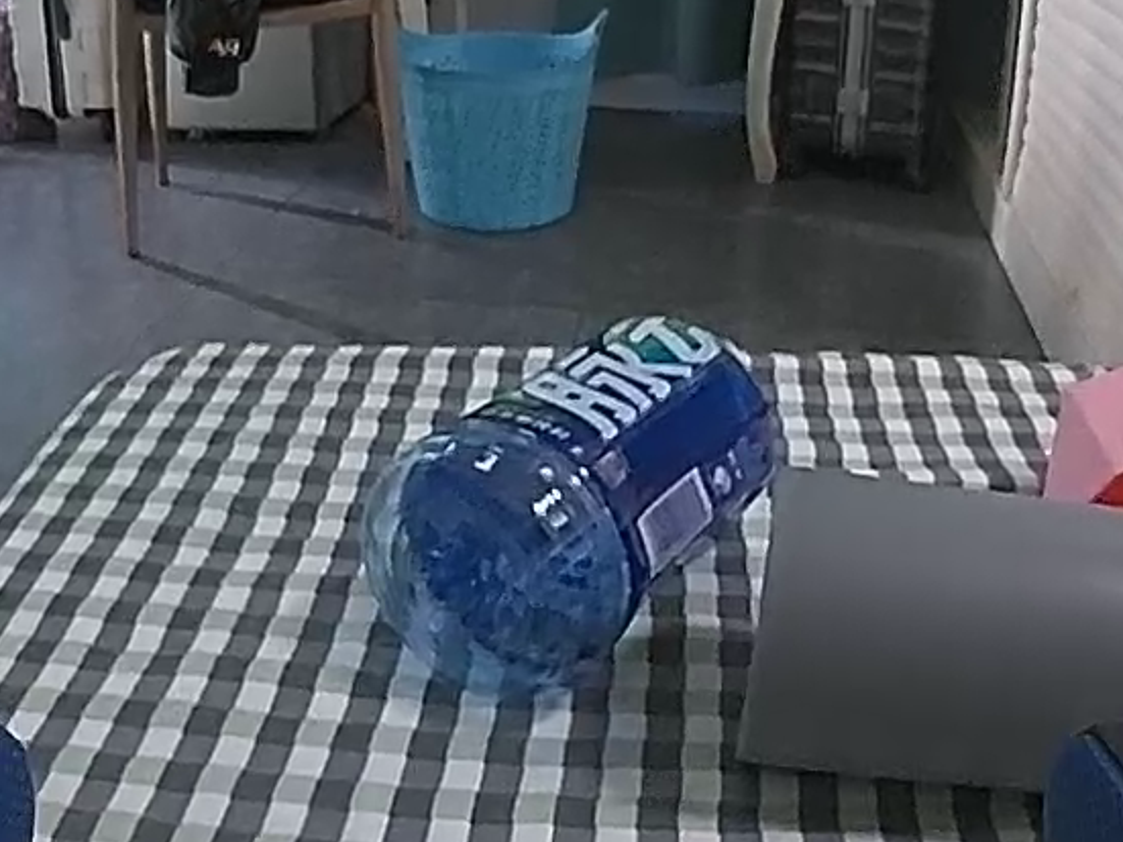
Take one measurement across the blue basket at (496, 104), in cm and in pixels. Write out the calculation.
Physical size ≈ 30.5 cm
Edges: (405, 135), (586, 120)
Size in the image = √((586 - 405)² + (135 - 120)²) = 182 px
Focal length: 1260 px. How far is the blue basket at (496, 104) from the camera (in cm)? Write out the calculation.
Depth = focal length · physical size / size in the image = 1260 · 30.5 / 182 = 211.2 cm
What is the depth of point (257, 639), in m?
0.333
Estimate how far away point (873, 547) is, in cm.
26.0
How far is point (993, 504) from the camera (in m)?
0.271
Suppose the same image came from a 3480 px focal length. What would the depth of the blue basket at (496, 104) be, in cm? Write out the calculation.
Depth = focal length · physical size / size in the image = 3480 · 30.5 / 182 = 583.2 cm
